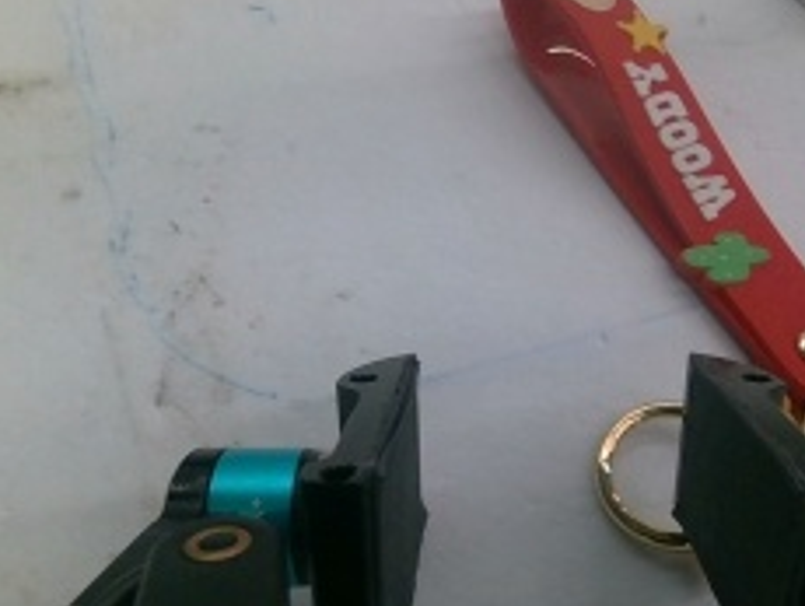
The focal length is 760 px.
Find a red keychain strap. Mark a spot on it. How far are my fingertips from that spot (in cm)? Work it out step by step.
Where the fingertips would meet: at (551, 463), depth ~ 11.4 cm
Red keychain strap: at (593, 47), depth ~ 13.9 cm
Ahead = object depth - fingertip depth = 13.9 - 11.4 = 2.5 cm
Right of the fingertips ~ 1.0 cm
Down from the fingertips ~ -7.5 cm
Straight-line distance = sqrt(ahead**2 + right**2 + down**2) = sqrt(2.5**2 + 1.0**2 + (-7.5)**2) = 8.0 cm
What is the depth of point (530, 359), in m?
0.125
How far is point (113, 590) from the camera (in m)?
0.070
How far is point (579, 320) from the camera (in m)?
0.130
